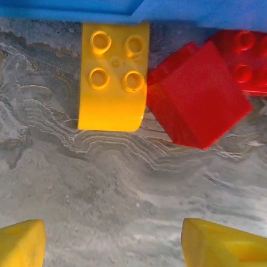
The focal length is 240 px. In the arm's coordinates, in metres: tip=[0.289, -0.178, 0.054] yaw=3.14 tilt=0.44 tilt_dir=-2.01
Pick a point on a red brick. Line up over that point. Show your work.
Red brick: pixel (196, 96)
Spot straight below the gripper: (98, 202)
Offset right in the picture ≈ 0.040 m
Offset up in the picture ≈ 0.055 m
Picture right, in the arm's axes = (cos(yaw), sin(yaw)) = (cos(3.14), sin(3.14)) = (-1.000, 0.002)
Picture up, in the arm's axes = (-sin(yaw), cos(yaw)) = (-0.002, -1.000)
Move = offset right * picture right + offset up * picture up = 0.040 * (-1.000, 0.002) + 0.055 * (-0.002, -1.000) = (-0.040, -0.055) m
Target = tip + move = (0.289, -0.178) + (-0.040, -0.055) = (0.249, -0.233) m
Distance to move = sqrt((-0.040)^2 + (-0.055)^2) = 0.068 m
Already lined up (within 0.02 m)? 0.068 >= 0.02, so no
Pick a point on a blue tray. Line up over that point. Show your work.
Blue tray: pixel (52, 11)
Spot straight below the gripper: (98, 202)
Offset right in the picture ≈ -0.022 m
Offset up in the picture ≈ 0.089 m
Picture right, in the arm's axes = (cos(yaw), sin(yaw)) = (cos(3.14), sin(3.14)) = (-1.000, 0.002)
Picture up, in the arm's axes = (-sin(yaw), cos(yaw)) = (-0.002, -1.000)
Move = offset right * picture right + offset up * picture up = -0.022 * (-1.000, 0.002) + 0.089 * (-0.002, -1.000) = (0.022, -0.089) m
Target = tip + move = (0.289, -0.178) + (0.022, -0.089) = (0.311, -0.267) m
Distance to move = sqrt(0.022^2 + (-0.089)^2) = 0.092 m
Already lined up (within 0.02 m)? 0.092 >= 0.02, so no
